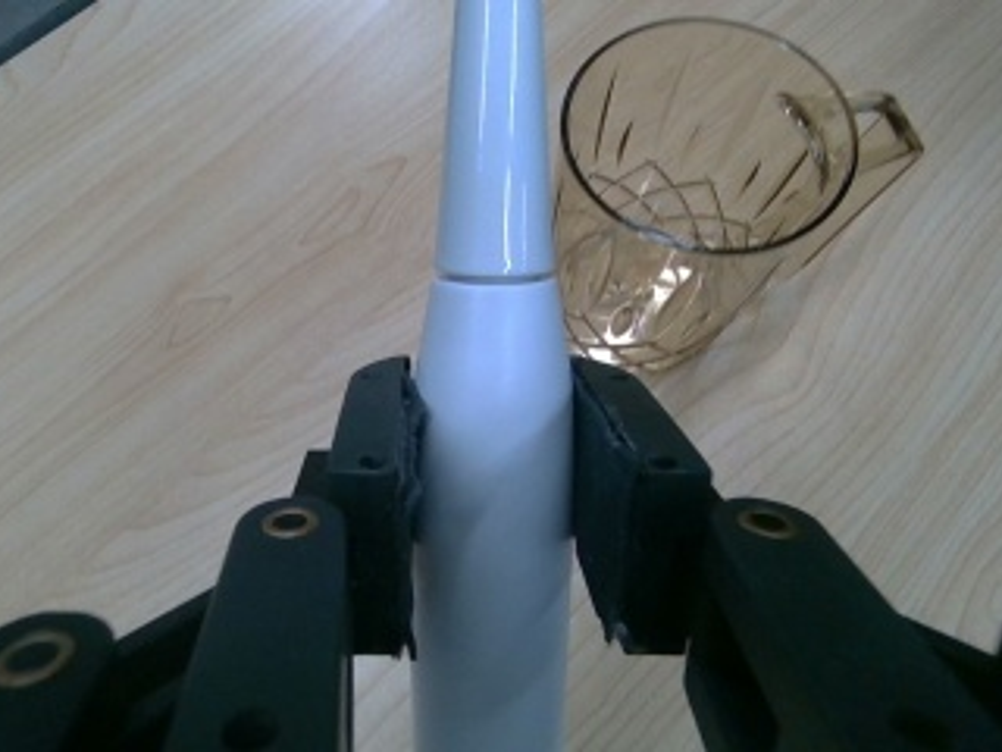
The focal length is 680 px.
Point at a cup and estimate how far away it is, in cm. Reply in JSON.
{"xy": [724, 155], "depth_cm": 23.0}
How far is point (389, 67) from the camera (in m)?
0.32
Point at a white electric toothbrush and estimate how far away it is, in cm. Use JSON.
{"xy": [490, 371], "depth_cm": 9.0}
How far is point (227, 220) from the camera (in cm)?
29.9
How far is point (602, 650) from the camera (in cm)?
22.9
